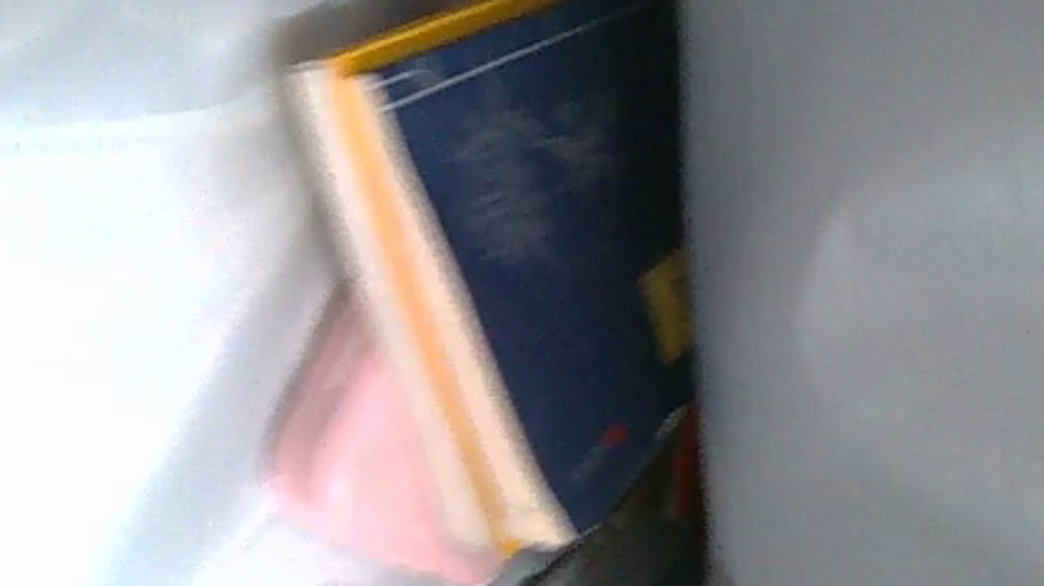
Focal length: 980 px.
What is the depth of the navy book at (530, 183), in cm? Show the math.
Real size ≈ 14.1 cm
Edge pixels: (474, 1), (627, 493)
Apparent size = √((627 - 474)² + (493 - 1)²) = 515 px
Distance = focal length · real size / apparent size = 980 · 14.1 / 515 = 26.8 cm
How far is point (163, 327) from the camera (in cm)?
24.3
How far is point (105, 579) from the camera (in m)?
0.247
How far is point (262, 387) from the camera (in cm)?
26.3
